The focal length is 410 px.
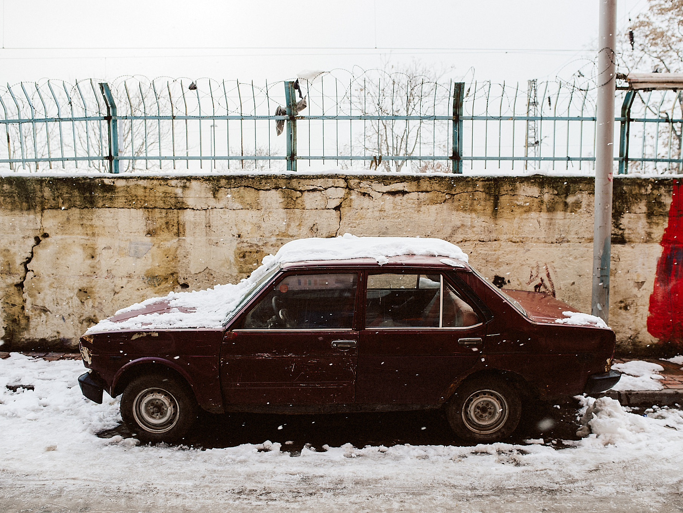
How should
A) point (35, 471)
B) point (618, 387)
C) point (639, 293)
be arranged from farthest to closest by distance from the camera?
1. point (639, 293)
2. point (618, 387)
3. point (35, 471)

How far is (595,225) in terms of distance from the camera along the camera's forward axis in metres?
4.35

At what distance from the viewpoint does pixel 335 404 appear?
3.20 metres

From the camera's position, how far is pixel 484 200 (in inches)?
210

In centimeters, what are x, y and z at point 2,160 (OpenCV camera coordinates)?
(-463, -131, 575)

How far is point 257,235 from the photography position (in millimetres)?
5505

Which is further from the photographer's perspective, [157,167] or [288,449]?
[157,167]

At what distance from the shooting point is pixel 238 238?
5519 millimetres

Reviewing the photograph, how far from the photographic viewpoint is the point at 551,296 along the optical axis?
13.9 feet

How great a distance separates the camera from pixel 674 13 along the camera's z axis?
1298cm

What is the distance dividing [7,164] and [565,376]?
7.38 meters

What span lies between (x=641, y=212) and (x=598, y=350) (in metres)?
3.11

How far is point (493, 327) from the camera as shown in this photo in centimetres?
313

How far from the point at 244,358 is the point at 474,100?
4.51 meters

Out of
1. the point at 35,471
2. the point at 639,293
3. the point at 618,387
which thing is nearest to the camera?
the point at 35,471

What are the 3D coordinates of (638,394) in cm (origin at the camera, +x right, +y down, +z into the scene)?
(298, 138, 397)

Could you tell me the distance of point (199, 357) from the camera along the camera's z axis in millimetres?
3157

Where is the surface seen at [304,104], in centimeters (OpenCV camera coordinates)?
(-50, -209, 563)

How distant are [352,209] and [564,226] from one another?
2.83 metres

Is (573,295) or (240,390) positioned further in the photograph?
(573,295)

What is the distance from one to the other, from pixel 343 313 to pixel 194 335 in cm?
116

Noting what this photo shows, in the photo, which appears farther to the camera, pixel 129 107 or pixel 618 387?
pixel 129 107

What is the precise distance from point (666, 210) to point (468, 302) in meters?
3.94
